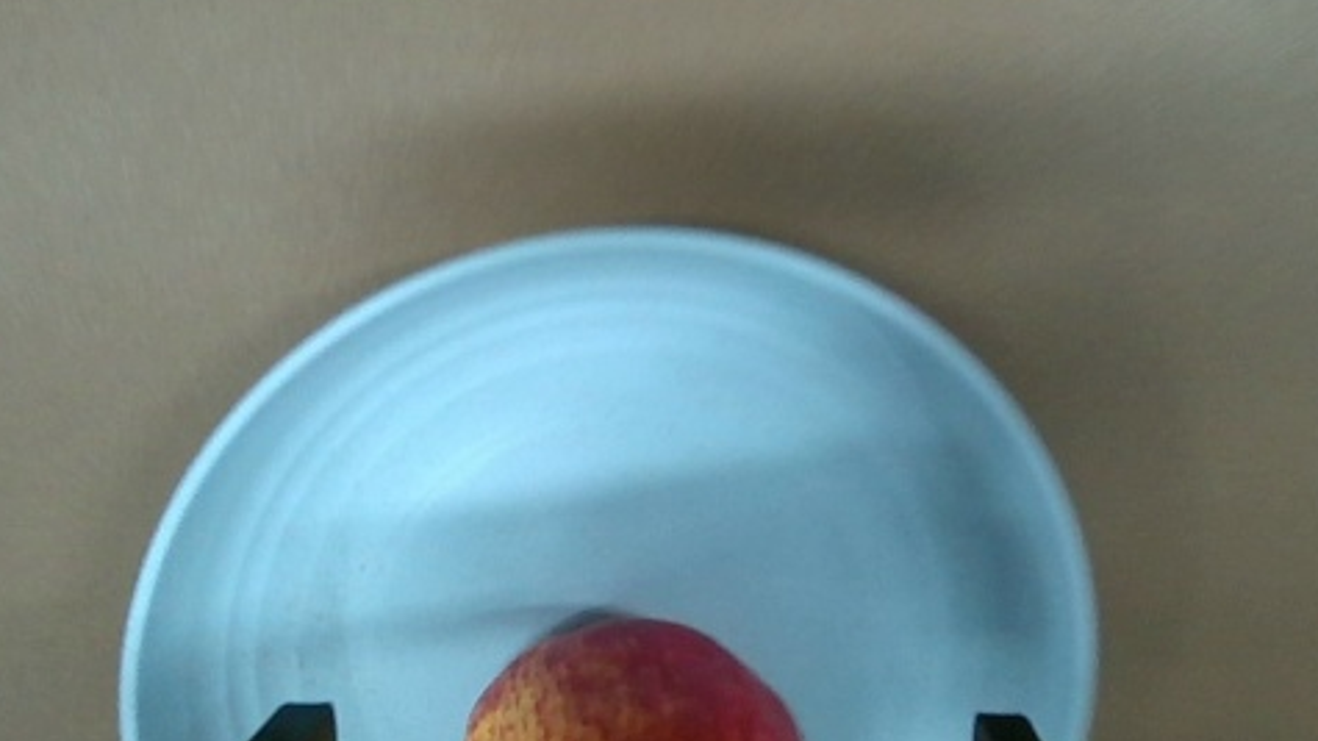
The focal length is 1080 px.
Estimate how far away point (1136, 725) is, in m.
0.27
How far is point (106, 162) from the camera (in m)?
0.21
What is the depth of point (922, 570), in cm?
24.4
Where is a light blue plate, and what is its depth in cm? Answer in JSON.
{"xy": [700, 428], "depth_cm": 23.3}
